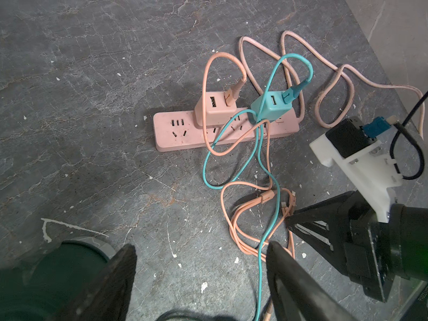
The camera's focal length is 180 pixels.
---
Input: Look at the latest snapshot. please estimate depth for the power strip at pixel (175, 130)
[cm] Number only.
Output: 22.5
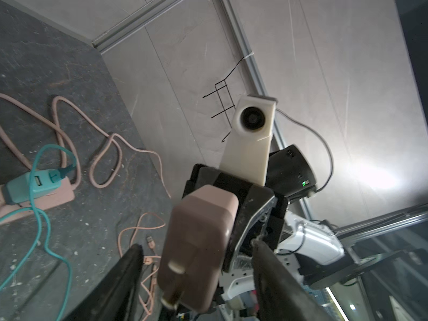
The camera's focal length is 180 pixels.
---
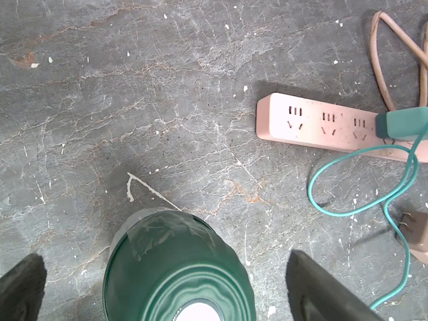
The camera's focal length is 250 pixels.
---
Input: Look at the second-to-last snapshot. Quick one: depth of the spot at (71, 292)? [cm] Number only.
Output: 26.2
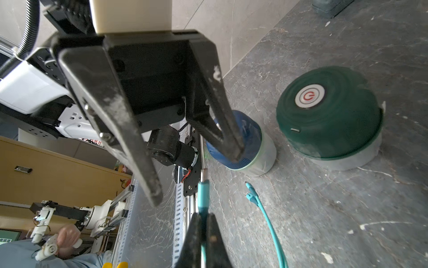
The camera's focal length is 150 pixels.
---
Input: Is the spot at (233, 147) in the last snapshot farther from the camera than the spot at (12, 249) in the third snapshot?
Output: No
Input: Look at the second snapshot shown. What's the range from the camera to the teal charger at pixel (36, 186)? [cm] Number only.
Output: 20.0
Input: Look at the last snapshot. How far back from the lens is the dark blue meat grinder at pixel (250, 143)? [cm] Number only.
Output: 22.3
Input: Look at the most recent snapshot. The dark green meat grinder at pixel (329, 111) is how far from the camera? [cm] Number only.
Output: 13.8
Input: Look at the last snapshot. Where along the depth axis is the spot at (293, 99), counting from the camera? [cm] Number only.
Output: 16.5
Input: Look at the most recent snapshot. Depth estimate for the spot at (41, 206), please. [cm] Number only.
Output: 73.0
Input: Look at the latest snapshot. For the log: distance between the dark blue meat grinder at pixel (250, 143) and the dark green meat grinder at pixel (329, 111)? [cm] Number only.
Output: 10.3
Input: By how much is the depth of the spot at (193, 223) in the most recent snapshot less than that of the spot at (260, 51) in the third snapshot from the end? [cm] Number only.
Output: 55.0
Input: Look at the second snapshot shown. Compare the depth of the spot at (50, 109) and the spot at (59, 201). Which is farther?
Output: spot at (50, 109)
